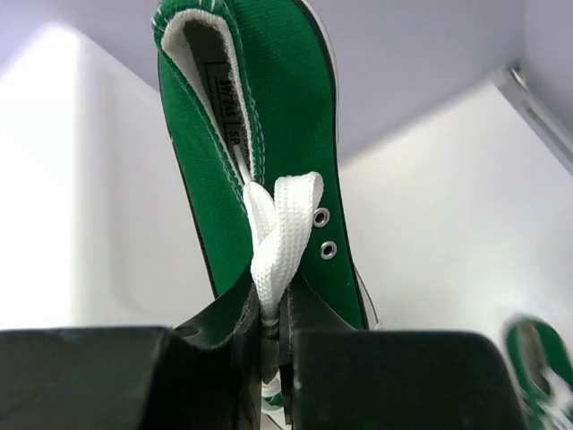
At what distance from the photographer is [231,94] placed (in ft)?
0.397

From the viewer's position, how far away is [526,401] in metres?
0.423

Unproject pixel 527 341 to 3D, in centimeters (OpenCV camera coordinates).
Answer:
(31.6, 16.4, 46.1)

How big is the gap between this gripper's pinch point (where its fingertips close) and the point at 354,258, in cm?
52.6

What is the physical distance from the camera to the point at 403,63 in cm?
52.3

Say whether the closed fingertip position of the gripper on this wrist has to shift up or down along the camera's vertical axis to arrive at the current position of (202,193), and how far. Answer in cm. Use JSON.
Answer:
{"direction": "up", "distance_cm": 2.9}

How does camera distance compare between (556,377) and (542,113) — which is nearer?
(556,377)

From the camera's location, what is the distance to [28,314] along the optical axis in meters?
0.245

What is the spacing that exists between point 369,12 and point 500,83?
328 millimetres

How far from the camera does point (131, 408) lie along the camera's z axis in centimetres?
2.9

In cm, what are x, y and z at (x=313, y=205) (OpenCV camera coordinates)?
(0.8, -0.4, 10.6)

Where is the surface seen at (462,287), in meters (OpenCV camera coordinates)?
(0.272, 0.108, 0.549)

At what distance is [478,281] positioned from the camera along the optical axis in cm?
54.0

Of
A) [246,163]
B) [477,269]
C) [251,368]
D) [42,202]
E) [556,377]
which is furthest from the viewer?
[477,269]

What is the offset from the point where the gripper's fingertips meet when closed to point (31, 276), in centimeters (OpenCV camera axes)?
(-18.5, 2.4, 11.0)

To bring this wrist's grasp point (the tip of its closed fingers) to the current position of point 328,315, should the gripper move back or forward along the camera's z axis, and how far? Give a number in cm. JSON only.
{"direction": "back", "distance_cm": 6.6}

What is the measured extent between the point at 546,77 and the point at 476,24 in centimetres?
14.2

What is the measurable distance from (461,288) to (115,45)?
578 millimetres

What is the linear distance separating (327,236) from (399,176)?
58.0cm

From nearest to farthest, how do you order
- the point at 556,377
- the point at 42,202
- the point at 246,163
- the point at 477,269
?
1. the point at 246,163
2. the point at 42,202
3. the point at 556,377
4. the point at 477,269

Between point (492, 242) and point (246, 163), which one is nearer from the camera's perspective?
point (246, 163)

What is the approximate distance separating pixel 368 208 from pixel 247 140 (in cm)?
58.3

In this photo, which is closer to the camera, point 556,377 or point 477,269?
point 556,377

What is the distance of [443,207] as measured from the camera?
2.004ft

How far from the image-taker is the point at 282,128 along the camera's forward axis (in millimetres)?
124

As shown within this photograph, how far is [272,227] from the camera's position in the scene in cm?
11.4

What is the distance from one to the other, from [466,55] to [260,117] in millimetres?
553
